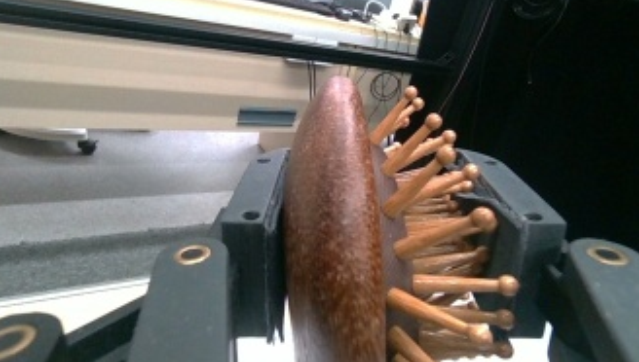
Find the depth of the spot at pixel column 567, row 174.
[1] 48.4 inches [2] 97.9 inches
1
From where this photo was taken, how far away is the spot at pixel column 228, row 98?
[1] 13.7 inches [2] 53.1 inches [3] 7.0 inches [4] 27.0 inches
2
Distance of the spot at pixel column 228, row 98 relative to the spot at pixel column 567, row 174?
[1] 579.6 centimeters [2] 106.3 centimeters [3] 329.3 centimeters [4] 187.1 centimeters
2
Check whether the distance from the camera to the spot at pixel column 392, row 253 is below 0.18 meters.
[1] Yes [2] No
1
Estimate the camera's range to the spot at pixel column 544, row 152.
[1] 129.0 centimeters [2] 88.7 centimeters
1
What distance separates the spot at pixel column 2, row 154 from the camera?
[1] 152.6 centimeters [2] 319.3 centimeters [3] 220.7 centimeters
1
